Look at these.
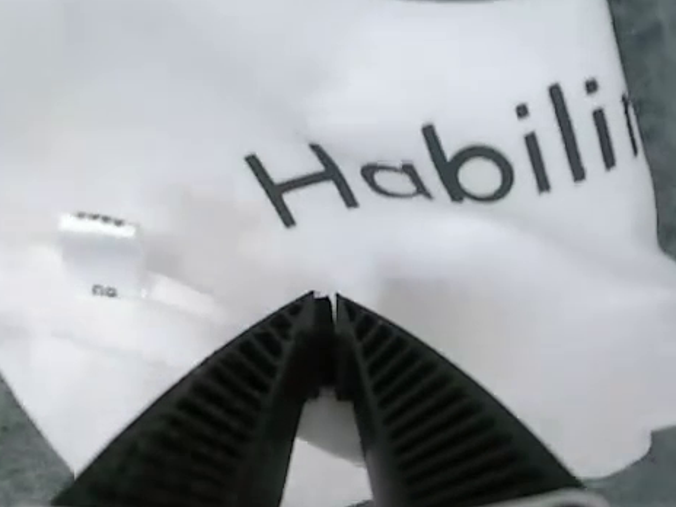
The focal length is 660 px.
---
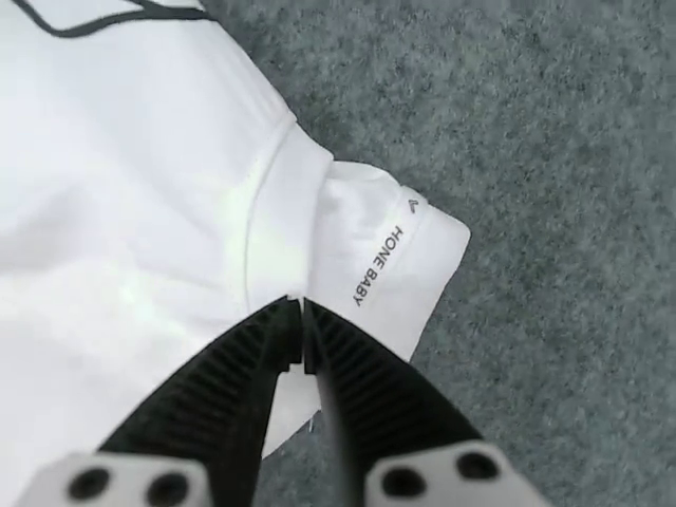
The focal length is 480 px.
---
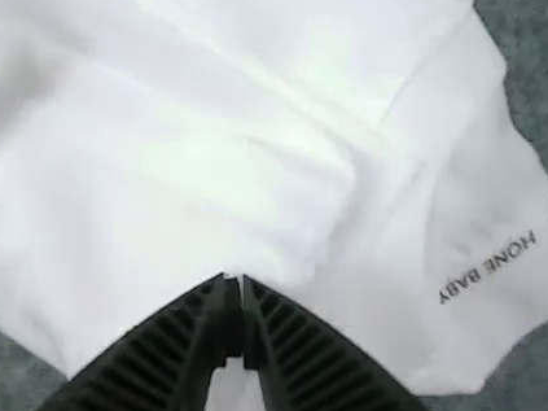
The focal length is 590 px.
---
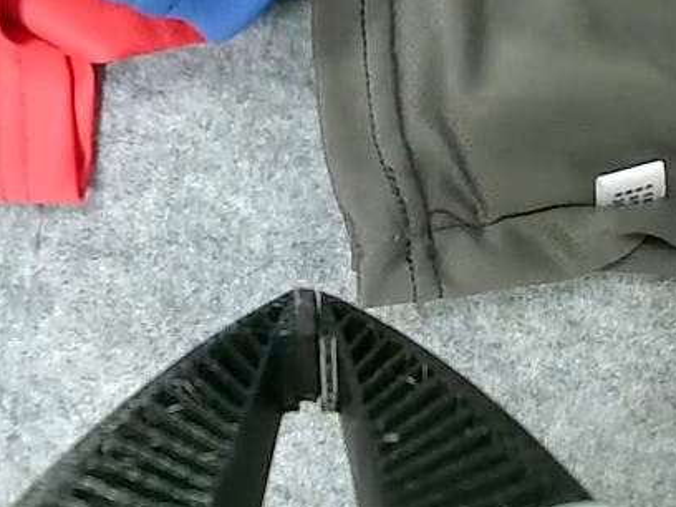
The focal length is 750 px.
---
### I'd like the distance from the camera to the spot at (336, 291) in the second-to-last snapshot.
The depth is 5.8 in.

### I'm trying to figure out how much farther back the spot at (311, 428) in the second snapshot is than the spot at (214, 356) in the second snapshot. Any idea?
My estimate is 3.7 in.

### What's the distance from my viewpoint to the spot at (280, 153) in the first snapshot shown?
It's roughly 5.8 in from the lens.

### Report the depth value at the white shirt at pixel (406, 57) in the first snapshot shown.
It's about 5.3 in away.

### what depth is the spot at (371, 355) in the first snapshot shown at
Roughly 4.6 in.

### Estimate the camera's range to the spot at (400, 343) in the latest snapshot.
Looks like 4.5 in.

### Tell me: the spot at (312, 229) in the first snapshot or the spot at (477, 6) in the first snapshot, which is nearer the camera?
It looks like the spot at (477, 6) in the first snapshot is nearer.

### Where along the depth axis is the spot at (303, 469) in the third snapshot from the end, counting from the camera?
It's roughly 8.0 in from the lens.

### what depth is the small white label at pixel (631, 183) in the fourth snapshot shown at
It's about 7.3 in away.

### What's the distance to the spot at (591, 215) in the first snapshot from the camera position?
Estimated at 5.8 in.

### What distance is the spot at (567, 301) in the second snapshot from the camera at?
Roughly 9.0 in.

